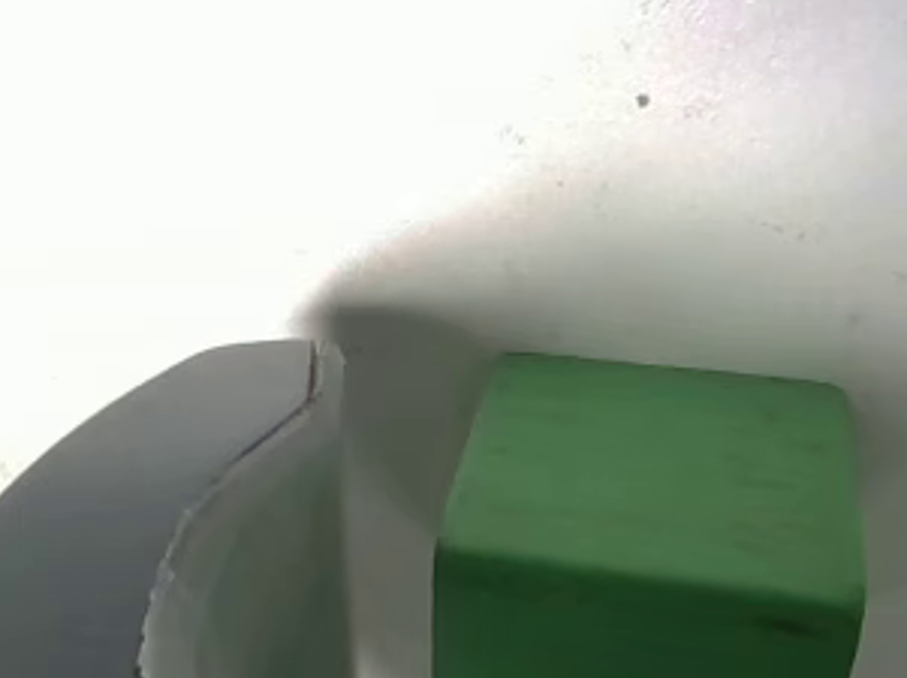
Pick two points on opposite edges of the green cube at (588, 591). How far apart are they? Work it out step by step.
Physical size ≈ 3.8 cm
Edge pixels: (436, 577), (859, 618)
Size in the image = √((859 - 436)² + (618 - 577)²) = 425 px
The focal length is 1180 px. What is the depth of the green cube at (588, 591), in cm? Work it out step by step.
Depth = focal length · physical size / size in the image = 1180 · 3.8 / 425 = 10.6 cm
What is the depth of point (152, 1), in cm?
13.2
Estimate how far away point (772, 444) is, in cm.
12.5
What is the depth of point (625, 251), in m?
0.13
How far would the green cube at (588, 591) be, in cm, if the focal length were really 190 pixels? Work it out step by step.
Depth = focal length · physical size / size in the image = 190 · 3.8 / 425 = 1.7 cm
